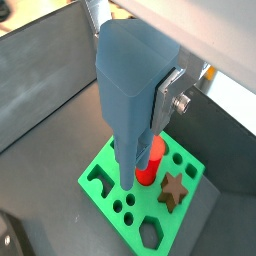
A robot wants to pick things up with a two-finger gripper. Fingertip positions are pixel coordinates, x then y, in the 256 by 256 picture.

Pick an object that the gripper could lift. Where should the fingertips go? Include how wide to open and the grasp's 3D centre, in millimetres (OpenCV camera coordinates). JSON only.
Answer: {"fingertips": [[169, 217], [172, 172]], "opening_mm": 79, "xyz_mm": [103, 110, 347]}

